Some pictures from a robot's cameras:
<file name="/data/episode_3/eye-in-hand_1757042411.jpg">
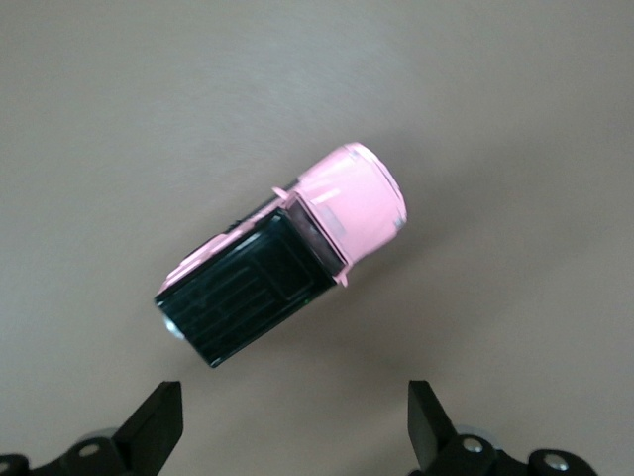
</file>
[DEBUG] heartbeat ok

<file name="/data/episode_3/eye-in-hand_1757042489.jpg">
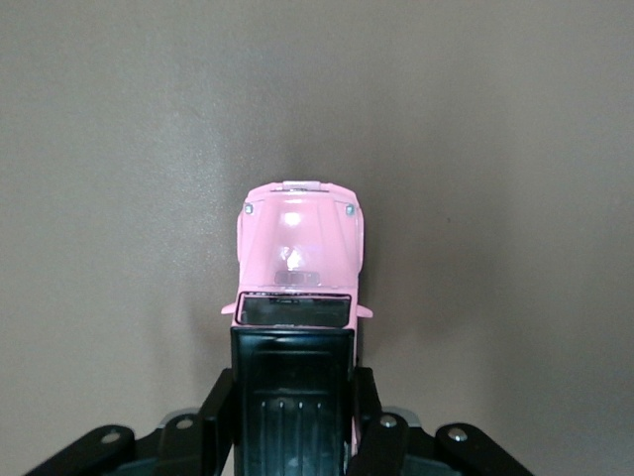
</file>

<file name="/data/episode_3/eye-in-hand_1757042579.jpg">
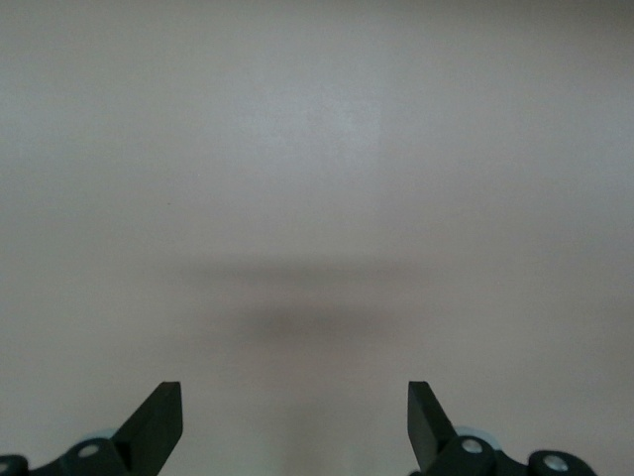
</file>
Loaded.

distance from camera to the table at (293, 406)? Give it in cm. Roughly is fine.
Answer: 65cm
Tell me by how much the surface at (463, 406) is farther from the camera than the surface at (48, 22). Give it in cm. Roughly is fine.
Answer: 11cm
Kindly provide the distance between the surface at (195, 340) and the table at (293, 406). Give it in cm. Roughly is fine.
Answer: 20cm
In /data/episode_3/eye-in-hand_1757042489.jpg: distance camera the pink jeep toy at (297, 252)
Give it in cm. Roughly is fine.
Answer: 13cm
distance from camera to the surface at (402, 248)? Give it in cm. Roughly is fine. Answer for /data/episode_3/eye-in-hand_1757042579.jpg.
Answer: 61cm
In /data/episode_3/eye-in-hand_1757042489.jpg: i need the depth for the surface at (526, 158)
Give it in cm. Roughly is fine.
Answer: 18cm
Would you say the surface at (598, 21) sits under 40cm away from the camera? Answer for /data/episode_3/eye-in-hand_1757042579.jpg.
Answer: nope
